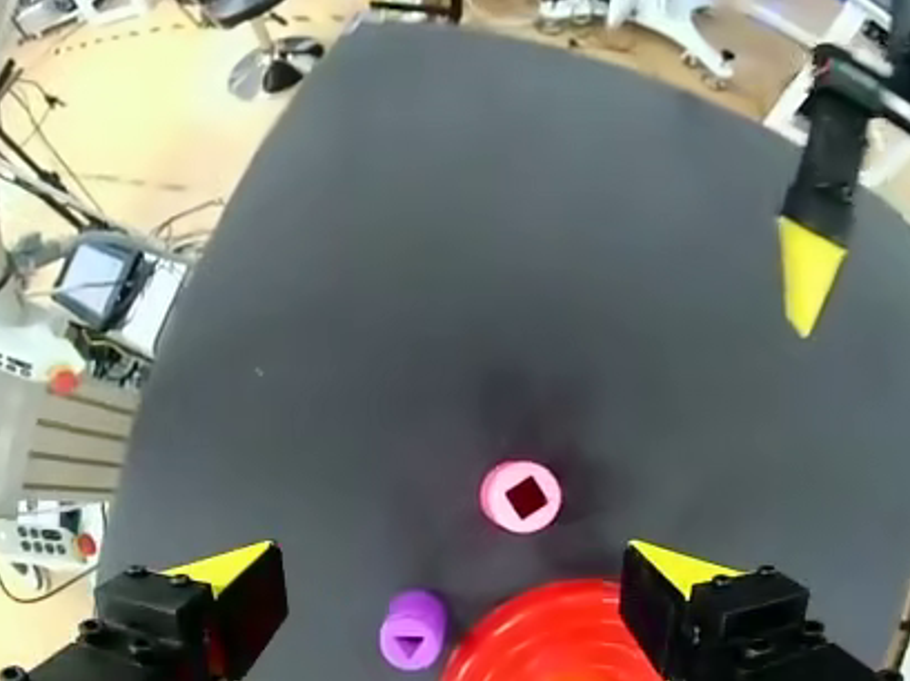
Is the width of the pink cylinder near [519, 495] larger than 2 centimeters?
A. No
B. Yes
B
Toward the pink cylinder near [519, 495], does the purple cylinder near [414, 628] need to move up or down in the image?
A. down
B. up
B
